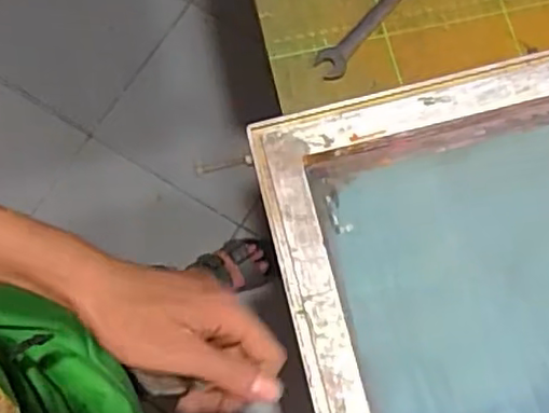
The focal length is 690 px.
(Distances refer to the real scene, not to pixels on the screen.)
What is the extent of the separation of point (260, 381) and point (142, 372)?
2.68 inches

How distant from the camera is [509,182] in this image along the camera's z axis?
527 mm

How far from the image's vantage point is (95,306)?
39.3 cm

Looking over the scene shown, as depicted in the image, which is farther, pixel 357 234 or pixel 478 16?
pixel 478 16

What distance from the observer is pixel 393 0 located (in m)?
0.588

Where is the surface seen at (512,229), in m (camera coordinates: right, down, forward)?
(0.180, 0.017, 0.519)

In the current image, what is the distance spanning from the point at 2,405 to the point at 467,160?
367mm

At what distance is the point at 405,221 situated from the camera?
0.527 meters

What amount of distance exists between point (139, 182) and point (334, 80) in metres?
1.081

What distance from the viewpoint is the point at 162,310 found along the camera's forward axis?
39.7cm

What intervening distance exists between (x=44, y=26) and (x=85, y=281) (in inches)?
63.10

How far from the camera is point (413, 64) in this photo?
0.574 m

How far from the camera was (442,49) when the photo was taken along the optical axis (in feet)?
1.900

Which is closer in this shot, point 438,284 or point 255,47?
point 438,284

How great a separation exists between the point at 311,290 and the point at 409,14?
258 mm

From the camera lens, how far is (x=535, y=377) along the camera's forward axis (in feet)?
1.608

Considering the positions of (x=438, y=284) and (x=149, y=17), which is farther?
(x=149, y=17)

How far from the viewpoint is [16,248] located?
396 millimetres

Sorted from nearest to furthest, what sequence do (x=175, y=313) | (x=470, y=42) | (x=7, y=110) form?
(x=175, y=313) < (x=470, y=42) < (x=7, y=110)

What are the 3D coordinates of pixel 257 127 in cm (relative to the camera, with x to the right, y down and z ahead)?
(-1.3, -6.0, 53.0)

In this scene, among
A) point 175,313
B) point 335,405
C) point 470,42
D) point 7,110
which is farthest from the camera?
point 7,110

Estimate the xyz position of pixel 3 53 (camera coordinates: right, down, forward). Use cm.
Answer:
(-71.9, -40.7, 183.9)

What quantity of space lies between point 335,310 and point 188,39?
1.372 meters
